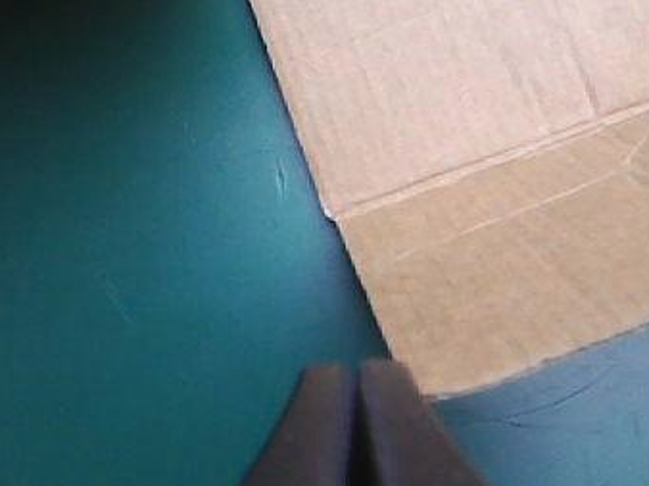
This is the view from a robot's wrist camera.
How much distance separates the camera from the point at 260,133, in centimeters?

roughly 24.5 cm

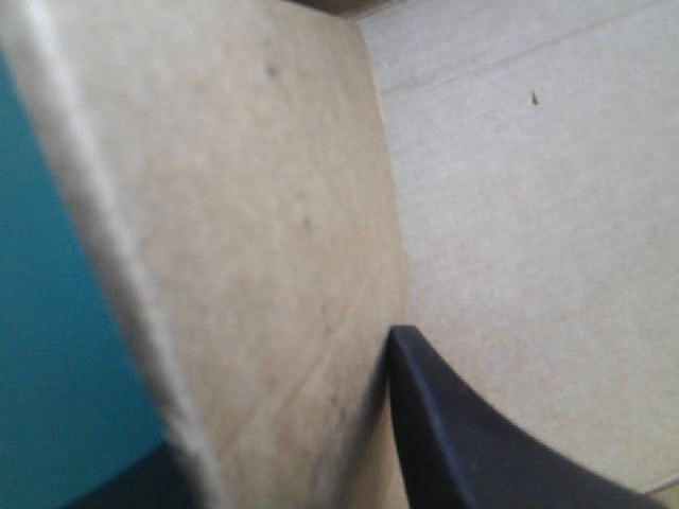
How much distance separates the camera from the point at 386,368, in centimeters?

roughly 12.9 cm

